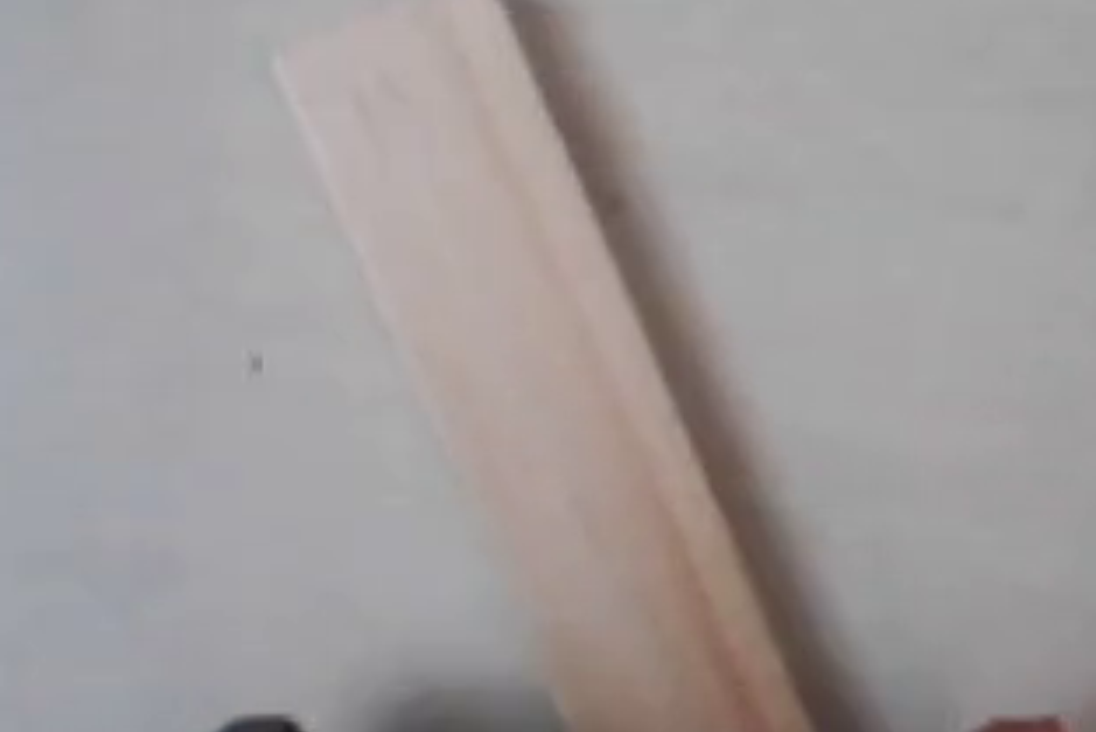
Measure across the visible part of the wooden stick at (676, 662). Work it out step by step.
Physical size ≈ 1.6 cm
Edges: (564, 712), (763, 625)
Apparent size = √((763 - 564)² + (712 - 625)²) = 217 px
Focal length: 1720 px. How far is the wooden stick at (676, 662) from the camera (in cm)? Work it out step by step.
Distance from the camera = focal length × physical size / apparent size = 1720 × 1.6 / 217 = 12.7 cm
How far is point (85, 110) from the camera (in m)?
0.13
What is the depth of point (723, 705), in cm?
12.9
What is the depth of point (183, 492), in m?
0.13
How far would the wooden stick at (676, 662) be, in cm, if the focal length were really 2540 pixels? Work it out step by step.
Distance from the camera = focal length × physical size / apparent size = 2540 × 1.6 / 217 = 18.7 cm
